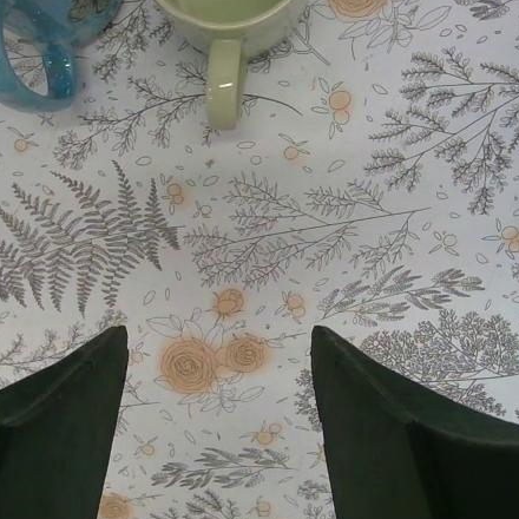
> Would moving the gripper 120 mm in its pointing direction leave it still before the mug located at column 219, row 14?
yes
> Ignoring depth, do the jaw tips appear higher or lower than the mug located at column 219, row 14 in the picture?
lower
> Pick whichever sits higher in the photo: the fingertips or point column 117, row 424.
the fingertips
